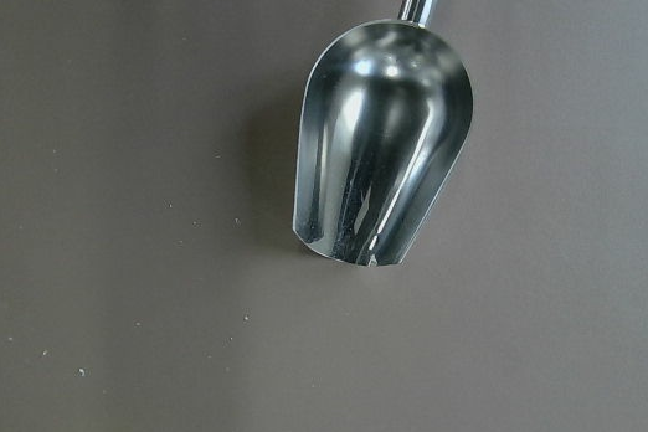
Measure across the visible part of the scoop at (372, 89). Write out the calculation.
Real size ≈ 9.6 cm
Opposite edges: (306, 84), (472, 98)
Size in pixels = √((472 - 306)² + (98 - 84)²) = 167 px
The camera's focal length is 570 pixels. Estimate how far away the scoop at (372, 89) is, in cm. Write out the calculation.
Distance from the camera = focal length · real size / size in pixels = 570 · 9.6 / 167 = 32.8 cm
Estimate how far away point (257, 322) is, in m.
0.38
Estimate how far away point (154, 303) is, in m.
0.38
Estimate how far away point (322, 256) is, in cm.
37.5
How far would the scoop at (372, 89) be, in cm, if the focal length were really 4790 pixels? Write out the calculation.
Distance from the camera = focal length · real size / size in pixels = 4790 · 9.6 / 167 = 275.4 cm
